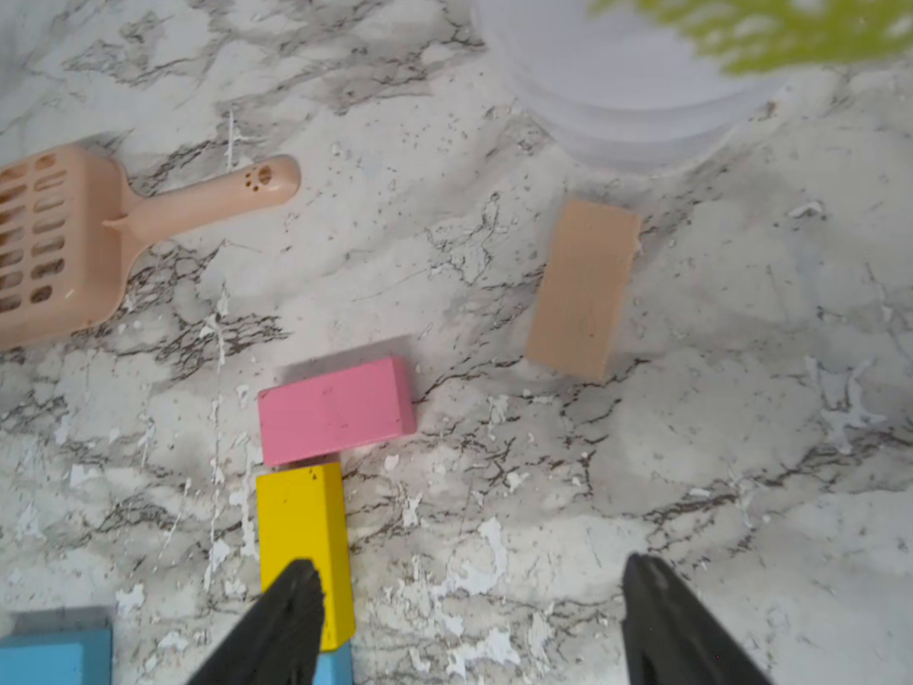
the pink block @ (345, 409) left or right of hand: left
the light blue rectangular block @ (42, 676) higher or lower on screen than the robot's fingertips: lower
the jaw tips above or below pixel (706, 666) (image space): above
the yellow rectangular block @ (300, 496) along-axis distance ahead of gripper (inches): 3.1
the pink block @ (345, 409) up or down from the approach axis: down
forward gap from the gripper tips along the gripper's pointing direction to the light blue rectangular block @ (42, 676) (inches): 2.3
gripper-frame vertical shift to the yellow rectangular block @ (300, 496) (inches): down: 2.3
